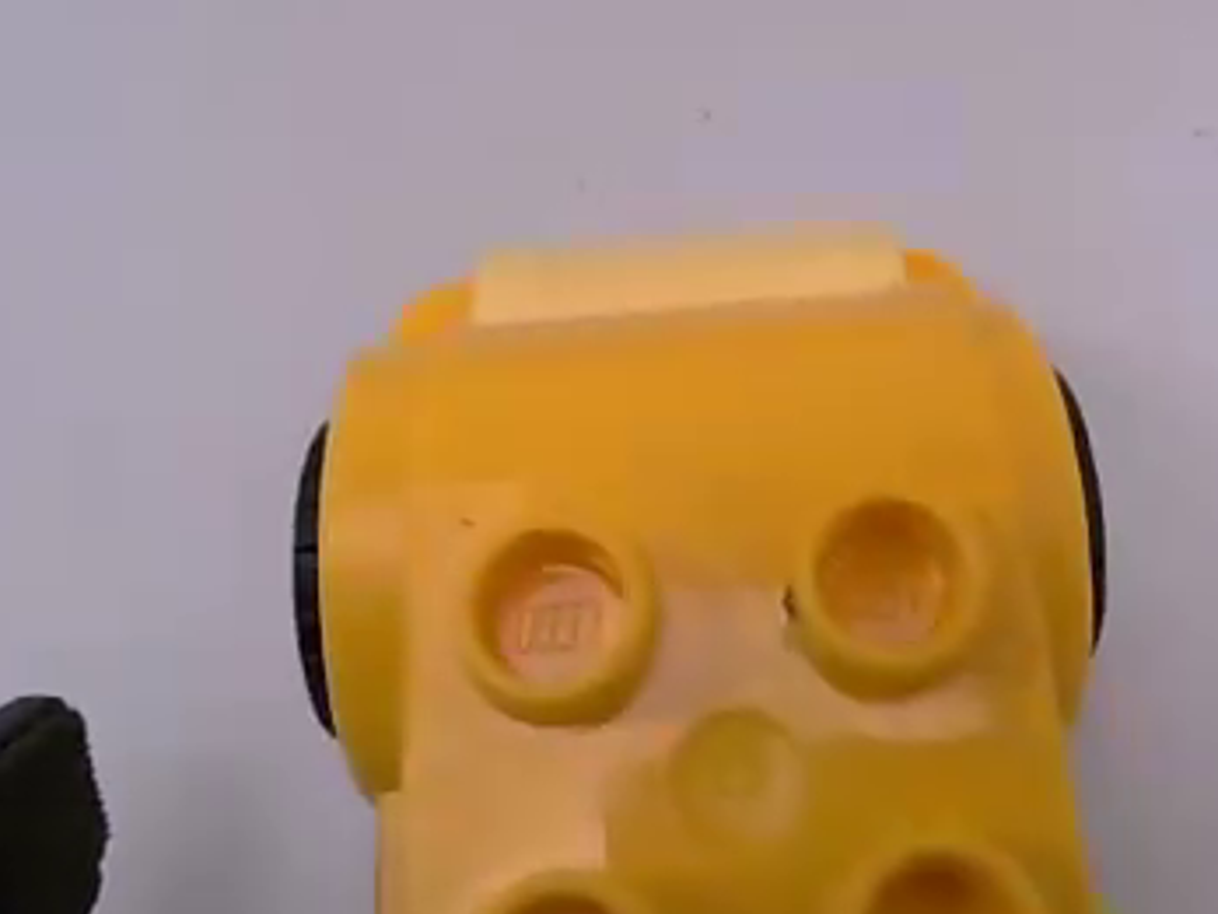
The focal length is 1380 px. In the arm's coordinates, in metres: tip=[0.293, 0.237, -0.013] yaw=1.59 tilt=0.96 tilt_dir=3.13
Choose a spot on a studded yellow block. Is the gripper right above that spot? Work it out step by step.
Studded yellow block: at (705, 530)
Where the gripper would land: (752, 768)
Offset right in the picture ~ -0.003 m
Offset up in the picture ~ 0.007 m
Picture right, in the arm's axes = (cos(yaw), sin(yaw)) = (cos(1.59), sin(1.59)) = (-0.019, 1.000)
Picture up, in the arm's axes = (-sin(yaw), cos(yaw)) = (-1.000, -0.019)
Move = offset right * picture right + offset up * picture up = -0.003 * (-0.019, 1.000) + 0.007 * (-1.000, -0.019) = (-0.007, -0.003) m
New position = tip + move = (0.293, 0.237) + (-0.007, -0.003) = (0.286, 0.234) m
Length of the move = sqrt((-0.007)**2 + (-0.003)**2) = 0.008 m
Lined up (within 0.02 m)? 0.008 < 0.02, so yes
